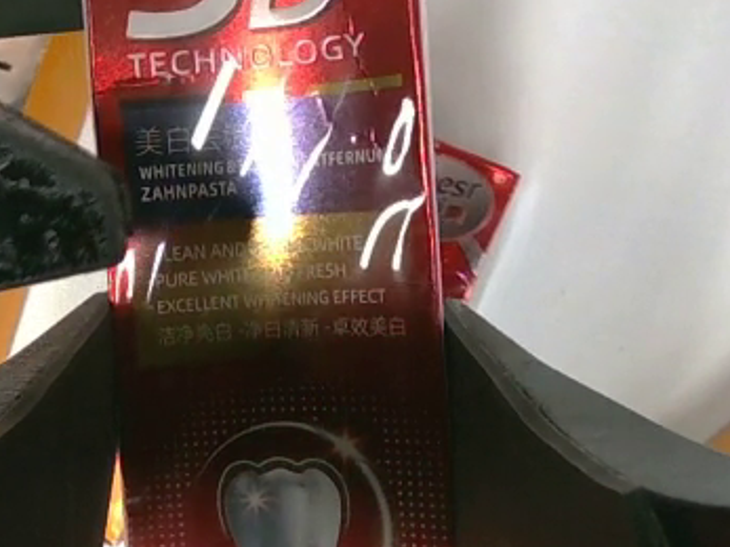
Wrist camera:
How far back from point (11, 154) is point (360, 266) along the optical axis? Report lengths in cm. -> 4.8 centimeters
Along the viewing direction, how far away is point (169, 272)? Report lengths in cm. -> 13.3 centimeters
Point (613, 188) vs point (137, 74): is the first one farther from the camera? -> yes
